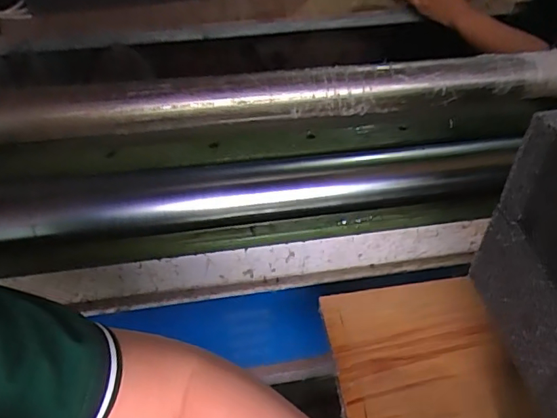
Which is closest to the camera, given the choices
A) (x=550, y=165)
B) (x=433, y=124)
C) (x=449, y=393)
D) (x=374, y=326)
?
(x=550, y=165)

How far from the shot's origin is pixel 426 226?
0.606 m

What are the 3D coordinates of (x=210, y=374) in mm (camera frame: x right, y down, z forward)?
(-45, 111, 330)

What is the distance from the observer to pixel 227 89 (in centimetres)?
51.4

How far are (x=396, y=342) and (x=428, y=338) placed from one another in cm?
3.7

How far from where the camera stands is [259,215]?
605mm

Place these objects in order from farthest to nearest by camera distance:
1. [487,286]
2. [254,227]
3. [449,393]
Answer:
[254,227]
[449,393]
[487,286]

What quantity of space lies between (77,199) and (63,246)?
0.059 meters

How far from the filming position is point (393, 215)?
603mm

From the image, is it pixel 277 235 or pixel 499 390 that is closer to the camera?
pixel 499 390

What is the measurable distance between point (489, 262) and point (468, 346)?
200 mm

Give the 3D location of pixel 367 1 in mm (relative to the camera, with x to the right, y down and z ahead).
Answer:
(186, -422, 1050)

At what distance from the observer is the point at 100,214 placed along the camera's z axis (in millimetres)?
597

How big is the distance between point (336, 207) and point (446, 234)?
14.8cm

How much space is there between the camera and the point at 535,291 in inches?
11.85

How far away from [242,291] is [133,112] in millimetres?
243

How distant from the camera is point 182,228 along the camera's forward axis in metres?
0.593

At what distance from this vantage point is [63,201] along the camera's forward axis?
60.2cm

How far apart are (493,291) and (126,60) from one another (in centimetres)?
94.7

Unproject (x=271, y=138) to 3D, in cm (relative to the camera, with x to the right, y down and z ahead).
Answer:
(-0.8, -9.3, 67.9)

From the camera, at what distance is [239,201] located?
0.611m

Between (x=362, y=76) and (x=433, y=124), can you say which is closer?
(x=362, y=76)
